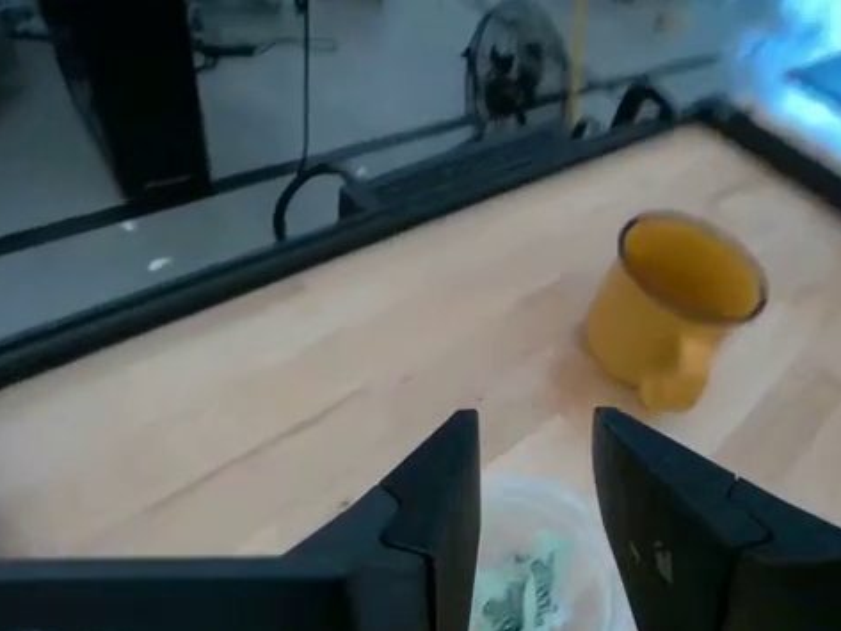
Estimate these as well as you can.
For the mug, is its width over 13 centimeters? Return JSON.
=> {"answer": false}
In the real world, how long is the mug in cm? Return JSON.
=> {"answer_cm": 14.1}
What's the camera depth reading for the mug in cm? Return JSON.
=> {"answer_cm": 46.5}
